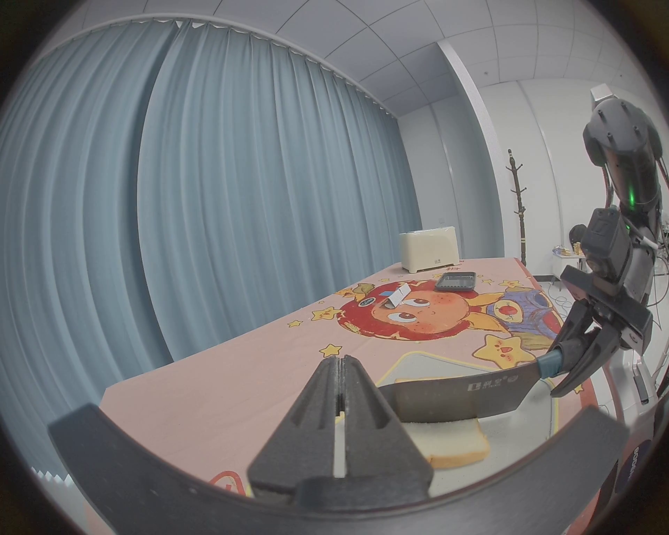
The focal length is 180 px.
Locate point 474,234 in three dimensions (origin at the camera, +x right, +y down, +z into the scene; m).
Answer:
(2.031, -0.469, 2.192)

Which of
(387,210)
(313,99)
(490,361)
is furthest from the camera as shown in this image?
(387,210)

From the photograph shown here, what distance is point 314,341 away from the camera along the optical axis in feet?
1.072

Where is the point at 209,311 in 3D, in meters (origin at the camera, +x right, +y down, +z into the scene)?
(-0.567, 0.208, 0.723)

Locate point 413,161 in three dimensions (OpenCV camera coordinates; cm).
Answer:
(127.8, -169.3, 253.6)

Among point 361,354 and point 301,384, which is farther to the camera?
point 361,354

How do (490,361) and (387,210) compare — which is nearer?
(490,361)

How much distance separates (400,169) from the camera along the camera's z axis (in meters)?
2.314

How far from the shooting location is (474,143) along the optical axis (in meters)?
1.814

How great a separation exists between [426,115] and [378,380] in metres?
3.478

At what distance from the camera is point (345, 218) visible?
4.705 ft

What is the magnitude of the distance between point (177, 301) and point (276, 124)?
1.215 meters

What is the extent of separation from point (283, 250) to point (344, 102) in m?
1.802

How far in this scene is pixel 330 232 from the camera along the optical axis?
52.50 inches

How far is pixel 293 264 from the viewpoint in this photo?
1097 mm

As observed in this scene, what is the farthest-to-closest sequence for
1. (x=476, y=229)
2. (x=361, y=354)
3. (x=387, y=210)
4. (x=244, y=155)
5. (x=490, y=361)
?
(x=476, y=229) → (x=387, y=210) → (x=244, y=155) → (x=361, y=354) → (x=490, y=361)

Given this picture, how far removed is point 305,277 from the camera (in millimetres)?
1130

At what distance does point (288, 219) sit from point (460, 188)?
8.278 ft

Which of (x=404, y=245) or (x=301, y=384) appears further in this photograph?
(x=404, y=245)

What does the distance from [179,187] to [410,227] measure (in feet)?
8.189

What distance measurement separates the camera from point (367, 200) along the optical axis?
1681 mm

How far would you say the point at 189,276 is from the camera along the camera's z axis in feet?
2.189

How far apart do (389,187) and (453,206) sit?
1157 mm
